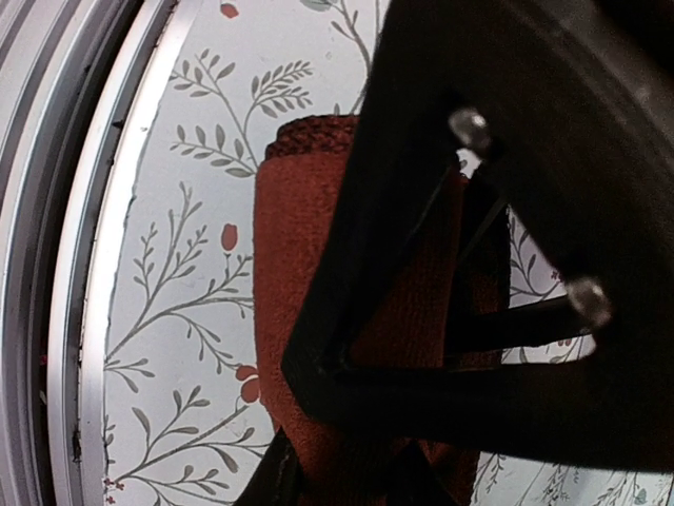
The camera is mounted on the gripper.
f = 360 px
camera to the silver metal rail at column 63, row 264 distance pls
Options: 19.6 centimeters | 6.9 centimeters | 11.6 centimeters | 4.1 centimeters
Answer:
11.6 centimeters
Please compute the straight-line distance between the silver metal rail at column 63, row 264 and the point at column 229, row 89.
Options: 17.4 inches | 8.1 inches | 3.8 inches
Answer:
3.8 inches
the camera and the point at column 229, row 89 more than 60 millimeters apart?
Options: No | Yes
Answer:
Yes
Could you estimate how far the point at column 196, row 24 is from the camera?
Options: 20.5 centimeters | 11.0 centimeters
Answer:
11.0 centimeters
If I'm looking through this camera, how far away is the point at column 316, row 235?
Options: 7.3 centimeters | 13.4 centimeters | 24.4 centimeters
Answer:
7.3 centimeters
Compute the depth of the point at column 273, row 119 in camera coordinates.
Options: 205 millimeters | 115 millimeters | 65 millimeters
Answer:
115 millimeters
